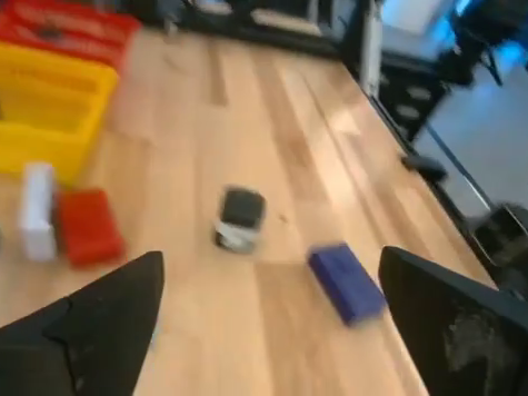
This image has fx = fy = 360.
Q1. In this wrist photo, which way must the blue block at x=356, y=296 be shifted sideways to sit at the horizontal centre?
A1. left

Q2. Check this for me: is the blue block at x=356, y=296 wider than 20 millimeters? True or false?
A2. true

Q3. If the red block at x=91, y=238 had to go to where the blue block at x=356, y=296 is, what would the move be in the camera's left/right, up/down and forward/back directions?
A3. right by 185 millimeters, then down by 44 millimeters, then forward by 19 millimeters

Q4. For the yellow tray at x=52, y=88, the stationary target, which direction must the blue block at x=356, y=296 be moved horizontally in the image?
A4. left

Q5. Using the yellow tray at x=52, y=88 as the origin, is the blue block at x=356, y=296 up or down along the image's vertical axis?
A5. down

